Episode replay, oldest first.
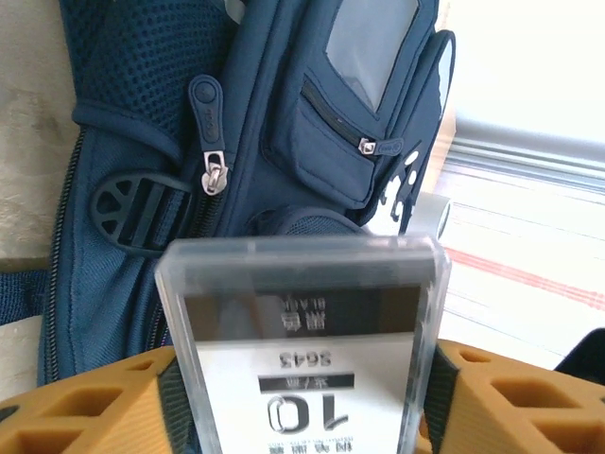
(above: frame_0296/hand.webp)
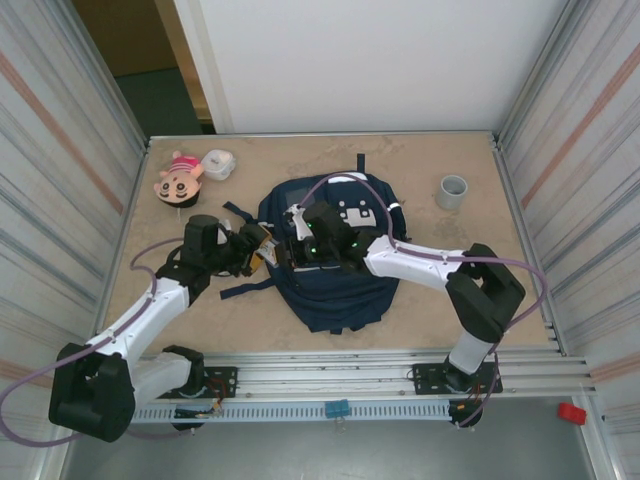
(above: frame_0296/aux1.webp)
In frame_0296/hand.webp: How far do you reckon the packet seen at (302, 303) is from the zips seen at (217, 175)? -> 0.086 metres.
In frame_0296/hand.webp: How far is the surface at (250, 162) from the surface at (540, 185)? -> 0.835 metres.
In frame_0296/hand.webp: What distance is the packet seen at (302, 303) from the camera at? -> 0.072 metres.
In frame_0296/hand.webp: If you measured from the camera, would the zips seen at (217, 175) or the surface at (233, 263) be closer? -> The surface at (233, 263).
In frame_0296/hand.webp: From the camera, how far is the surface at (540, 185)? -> 0.790 metres.
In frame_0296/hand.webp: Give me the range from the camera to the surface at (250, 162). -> 0.155 metres.
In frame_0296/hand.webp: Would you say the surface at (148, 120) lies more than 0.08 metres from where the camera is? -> Yep.
